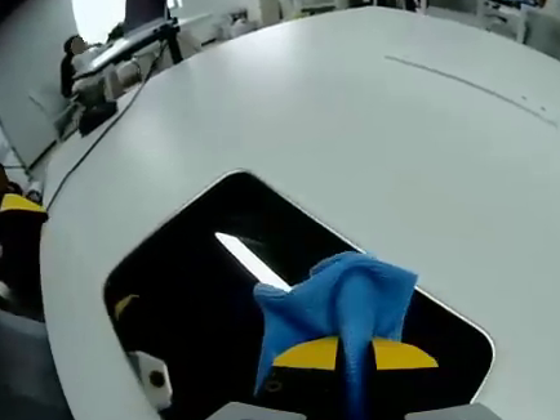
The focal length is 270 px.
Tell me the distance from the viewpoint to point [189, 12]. Roughly 350 centimetres
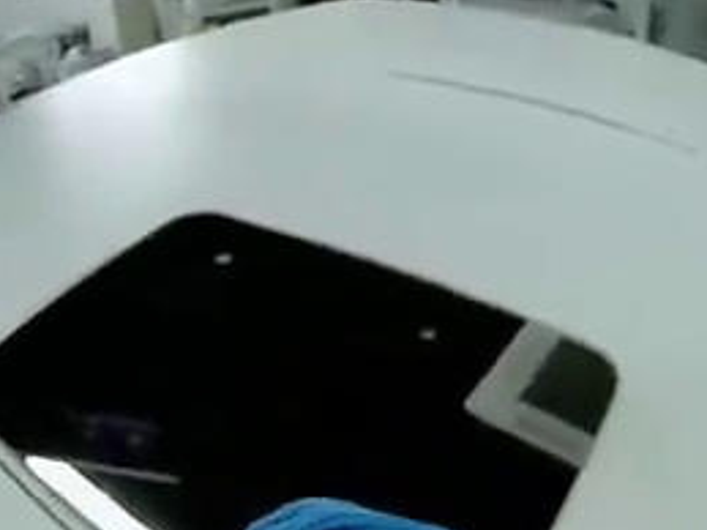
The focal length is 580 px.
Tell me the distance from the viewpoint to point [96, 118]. Roughly 52 centimetres
